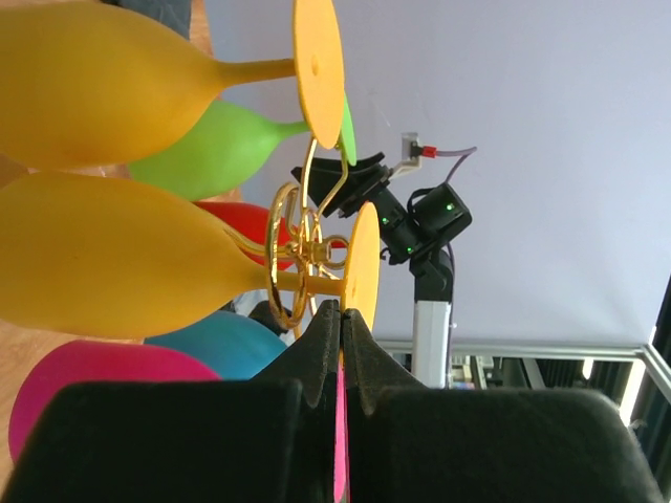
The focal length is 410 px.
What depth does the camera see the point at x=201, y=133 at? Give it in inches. Approximately 11.9 inches
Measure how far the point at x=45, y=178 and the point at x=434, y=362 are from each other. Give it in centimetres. Approximately 61.2 centimetres
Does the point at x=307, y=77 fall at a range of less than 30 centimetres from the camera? Yes
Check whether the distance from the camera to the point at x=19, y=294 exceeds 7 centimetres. Yes
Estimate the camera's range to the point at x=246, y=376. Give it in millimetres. Approximately 308 millimetres
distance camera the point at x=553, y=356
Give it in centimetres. Approximately 98.3 centimetres
